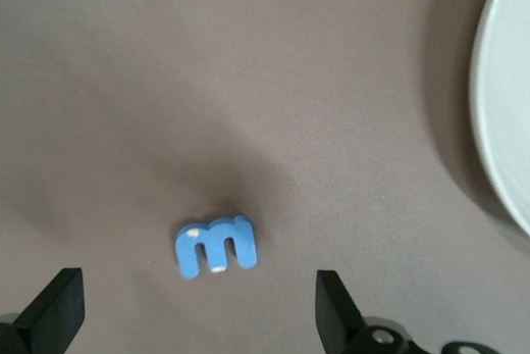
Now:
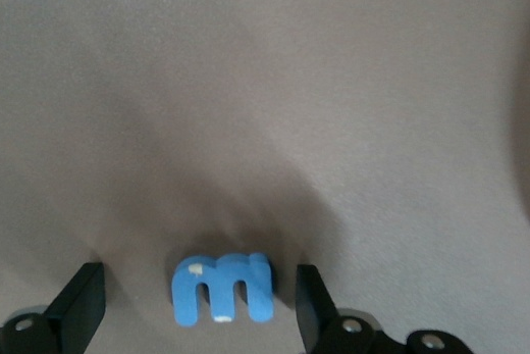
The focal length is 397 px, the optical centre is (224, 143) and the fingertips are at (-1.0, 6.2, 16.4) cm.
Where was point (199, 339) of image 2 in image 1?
[201, 288]
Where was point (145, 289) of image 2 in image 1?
[153, 254]
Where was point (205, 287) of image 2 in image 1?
[202, 246]
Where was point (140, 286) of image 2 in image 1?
[150, 252]
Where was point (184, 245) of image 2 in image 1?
[182, 215]
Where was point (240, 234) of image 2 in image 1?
[224, 202]
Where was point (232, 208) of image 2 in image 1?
[215, 183]
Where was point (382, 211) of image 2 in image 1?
[333, 172]
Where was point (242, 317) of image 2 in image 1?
[233, 266]
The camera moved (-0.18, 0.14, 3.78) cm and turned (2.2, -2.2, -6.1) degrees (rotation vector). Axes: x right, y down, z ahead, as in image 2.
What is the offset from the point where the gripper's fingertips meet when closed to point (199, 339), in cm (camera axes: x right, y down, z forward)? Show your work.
Match in image 1: (201, 288)
Lens distortion: small
Without the rotation = (201, 288) rotated by (-2.2, 2.2, 6.1) degrees = (200, 303)
Shift in y = 303 - 339 = -36 px
Pixels from centre = 303 - 143 = 160 px
Depth = (focal length · move down - pixels from centre · move ahead) / shift = (397 · 0.14 - 160 · 3.78) / (-36) = (55.58 - 604.8) / (-36) = -549.22 / (-36) = 15.3 cm
Right of the camera = (x - centre x) · depth / focal length = (199 - 224) · 15.3 / 397 = -1.0 cm
Down from the camera = (y - centre y) · depth / focal length = (339 - 143) · 15.3 / 397 = 7.6 cm
From the fingertips = (right, down, depth) - fingertips = (-1.0, 7.6, 15.3) - (-1.0, 6.2, 16.4) = (0.0, 1.4, -1.1) cm
Would the fingertips close on that exact spot? maybe
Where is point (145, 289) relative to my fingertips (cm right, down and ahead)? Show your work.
Match in image 1: (153, 254)
Lens distortion: small
Without the rotation = (153, 254) rotated by (-2.2, 2.2, 6.1) degrees = (156, 262)
Shift in y = 262 - 289 = -27 px
Pixels from centre = 262 - 143 = 119 px
Depth = (focal length · move down - pixels from centre · move ahead) / shift = (397 · 0.14 - 119 · 3.78) / (-27) = (55.58 - 449.82) / (-27) = -394.24 / (-27) = 14.6 cm
Right of the camera = (x - centre x) · depth / focal length = (145 - 224) · 14.6 / 397 = -2.9 cm
Down from the camera = (y - centre y) · depth / focal length = (289 - 143) · 14.6 / 397 = 5.4 cm
From the fingertips = (right, down, depth) - fingertips = (-2.9, 5.4, 14.6) - (-1.0, 6.2, 16.4) = (-1.9, -0.8, -1.8) cm
Would the fingertips close on that exact spot? maybe
